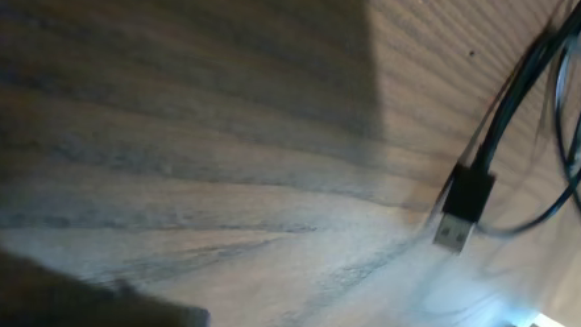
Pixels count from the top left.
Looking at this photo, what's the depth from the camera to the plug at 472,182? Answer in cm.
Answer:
17 cm
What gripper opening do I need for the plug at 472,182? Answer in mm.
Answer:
16 mm
